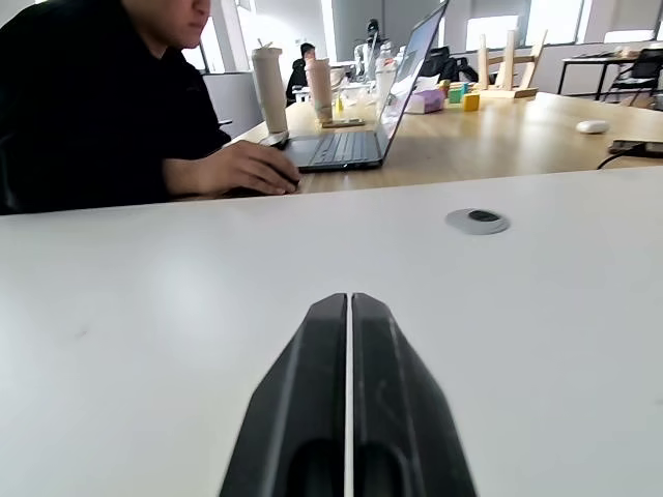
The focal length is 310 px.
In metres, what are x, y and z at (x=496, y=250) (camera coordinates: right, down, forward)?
(0.134, -0.016, 0.264)

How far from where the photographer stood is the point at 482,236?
0.28m

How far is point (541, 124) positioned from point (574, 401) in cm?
72.7

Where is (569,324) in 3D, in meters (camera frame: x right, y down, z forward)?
(0.140, 0.033, 0.190)

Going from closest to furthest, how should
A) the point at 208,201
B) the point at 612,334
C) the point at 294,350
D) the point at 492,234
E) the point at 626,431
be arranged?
1. the point at 294,350
2. the point at 626,431
3. the point at 612,334
4. the point at 492,234
5. the point at 208,201

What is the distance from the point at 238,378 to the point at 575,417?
0.17 metres

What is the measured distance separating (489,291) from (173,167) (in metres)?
0.48

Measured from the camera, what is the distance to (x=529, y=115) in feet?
2.56

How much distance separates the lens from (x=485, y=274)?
0.24 metres

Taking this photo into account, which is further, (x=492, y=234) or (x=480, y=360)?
(x=492, y=234)

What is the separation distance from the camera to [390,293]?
22.8 cm

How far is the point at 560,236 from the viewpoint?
10.73 inches

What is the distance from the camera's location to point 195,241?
0.33m

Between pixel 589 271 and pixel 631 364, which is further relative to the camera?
pixel 589 271

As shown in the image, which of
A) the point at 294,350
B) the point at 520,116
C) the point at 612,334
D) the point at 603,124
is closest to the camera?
the point at 294,350

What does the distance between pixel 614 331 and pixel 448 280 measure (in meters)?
0.10

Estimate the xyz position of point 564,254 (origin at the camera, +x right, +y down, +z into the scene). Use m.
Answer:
(0.181, -0.012, 0.251)

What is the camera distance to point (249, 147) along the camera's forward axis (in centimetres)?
45.0

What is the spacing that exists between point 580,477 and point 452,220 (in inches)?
9.21

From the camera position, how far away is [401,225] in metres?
0.32

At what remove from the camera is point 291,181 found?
1.547 feet

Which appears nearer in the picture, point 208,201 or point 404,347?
point 404,347

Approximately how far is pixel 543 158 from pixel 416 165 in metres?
0.19
